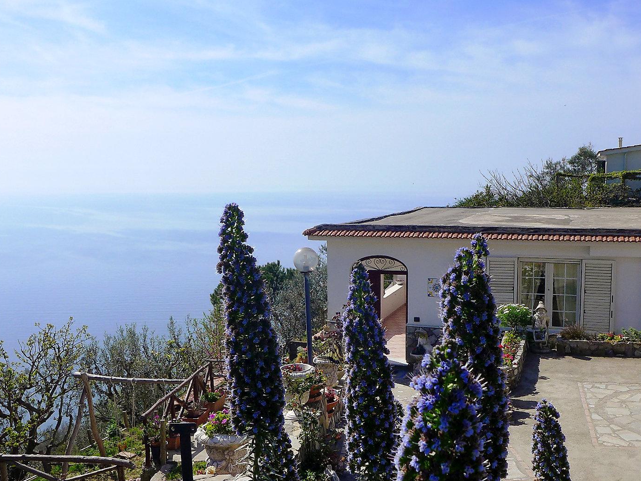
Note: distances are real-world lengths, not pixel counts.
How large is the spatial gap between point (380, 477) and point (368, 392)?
1.46ft

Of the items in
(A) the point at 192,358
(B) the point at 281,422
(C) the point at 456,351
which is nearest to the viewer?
(C) the point at 456,351

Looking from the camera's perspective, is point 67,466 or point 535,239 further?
point 535,239

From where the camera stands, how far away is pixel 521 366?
1405 centimetres

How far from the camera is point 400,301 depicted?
23.5m

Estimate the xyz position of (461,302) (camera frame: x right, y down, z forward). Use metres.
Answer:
(0.69, 0.31, 3.16)

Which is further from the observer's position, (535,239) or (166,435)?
(535,239)

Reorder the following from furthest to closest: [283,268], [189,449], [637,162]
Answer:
1. [637,162]
2. [283,268]
3. [189,449]

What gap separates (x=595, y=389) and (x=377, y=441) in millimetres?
10891

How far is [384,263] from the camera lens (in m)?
18.7

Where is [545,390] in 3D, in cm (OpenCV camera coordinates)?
(450, 301, 1270)

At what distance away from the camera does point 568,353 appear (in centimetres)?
1556

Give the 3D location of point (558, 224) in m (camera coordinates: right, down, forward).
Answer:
(6.68, -0.46, 17.95)

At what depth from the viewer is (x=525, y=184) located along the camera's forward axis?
37567mm

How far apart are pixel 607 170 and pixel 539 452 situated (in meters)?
38.1

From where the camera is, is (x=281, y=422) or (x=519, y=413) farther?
(x=519, y=413)

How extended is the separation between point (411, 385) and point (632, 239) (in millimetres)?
14881

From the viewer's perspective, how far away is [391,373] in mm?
3622

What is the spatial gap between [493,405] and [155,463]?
7895mm

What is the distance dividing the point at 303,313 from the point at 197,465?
1160 centimetres

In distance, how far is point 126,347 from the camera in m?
18.2

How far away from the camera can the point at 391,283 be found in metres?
25.0

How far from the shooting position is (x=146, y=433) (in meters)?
9.27
